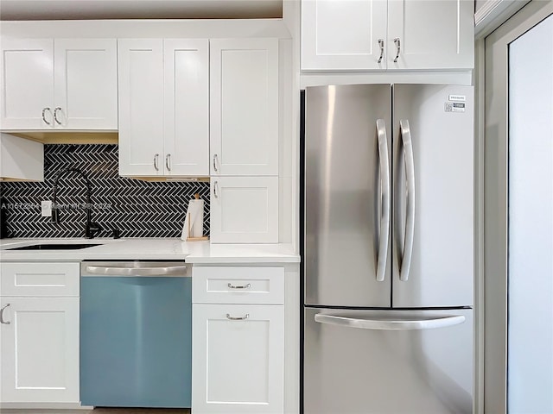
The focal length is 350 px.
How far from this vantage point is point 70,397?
1920 mm

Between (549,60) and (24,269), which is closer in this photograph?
(549,60)

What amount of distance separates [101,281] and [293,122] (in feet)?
4.58

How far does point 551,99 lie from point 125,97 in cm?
228

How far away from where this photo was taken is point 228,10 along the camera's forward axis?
244cm

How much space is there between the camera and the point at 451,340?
5.74 feet

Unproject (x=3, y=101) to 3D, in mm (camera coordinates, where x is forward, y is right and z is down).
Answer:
(2260, -1755, -682)

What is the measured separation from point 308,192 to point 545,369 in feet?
4.30

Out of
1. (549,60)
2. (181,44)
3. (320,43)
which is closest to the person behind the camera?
(549,60)

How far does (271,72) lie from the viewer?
88.5 inches

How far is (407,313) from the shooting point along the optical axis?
1.73 meters

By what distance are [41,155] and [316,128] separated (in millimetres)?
2106

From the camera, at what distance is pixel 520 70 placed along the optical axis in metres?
1.65

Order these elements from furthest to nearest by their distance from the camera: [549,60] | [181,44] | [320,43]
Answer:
[181,44], [320,43], [549,60]

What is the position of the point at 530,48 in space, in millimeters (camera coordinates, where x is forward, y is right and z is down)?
(1583, 1144, -715)

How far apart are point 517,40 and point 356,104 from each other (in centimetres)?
79

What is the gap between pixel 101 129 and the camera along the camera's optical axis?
2258 mm

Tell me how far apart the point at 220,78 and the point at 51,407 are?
219 cm

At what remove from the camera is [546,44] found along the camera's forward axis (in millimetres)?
1495

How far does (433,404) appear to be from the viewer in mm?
1740

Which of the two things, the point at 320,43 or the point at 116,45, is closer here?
the point at 320,43

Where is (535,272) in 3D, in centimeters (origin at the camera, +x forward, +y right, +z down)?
(159, 117, 30)

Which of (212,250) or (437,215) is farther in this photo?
(212,250)
